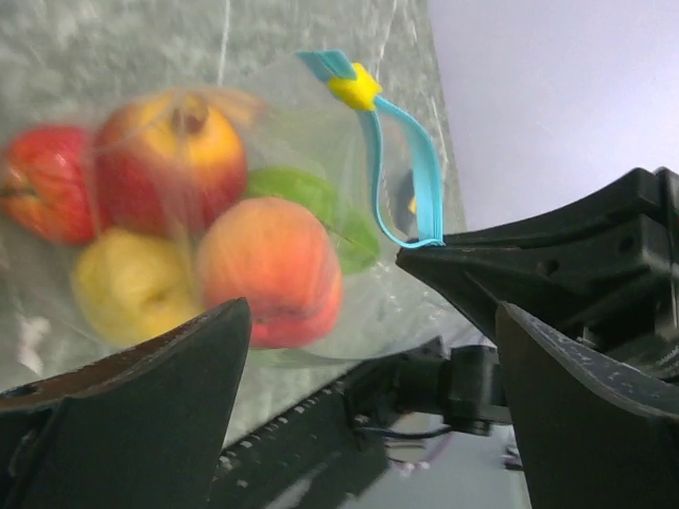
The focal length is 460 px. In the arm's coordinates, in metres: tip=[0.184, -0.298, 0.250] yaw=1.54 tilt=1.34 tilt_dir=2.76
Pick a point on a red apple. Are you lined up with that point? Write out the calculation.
Red apple: at (44, 196)
Where the gripper would land, going straight down: (67, 340)
Gap right in the image: about -0.040 m
Gap up in the image: about 0.070 m
Image right, in the arm's axes = (cos(yaw), sin(yaw)) = (cos(1.54), sin(1.54)) = (0.031, 1.000)
Image up, in the arm's axes = (-sin(yaw), cos(yaw)) = (-1.000, 0.031)
Move = gap right * image right + gap up * image up = -0.040 * (0.031, 1.000) + 0.070 * (-1.000, 0.031) = (-0.071, -0.038) m
Goal = tip + move = (0.184, -0.298) + (-0.071, -0.038) = (0.113, -0.336) m
Length of the move = sqrt((-0.071)^2 + (-0.038)^2) = 0.081 m
Lined up (within 0.02 m)? 0.081 >= 0.02, so no
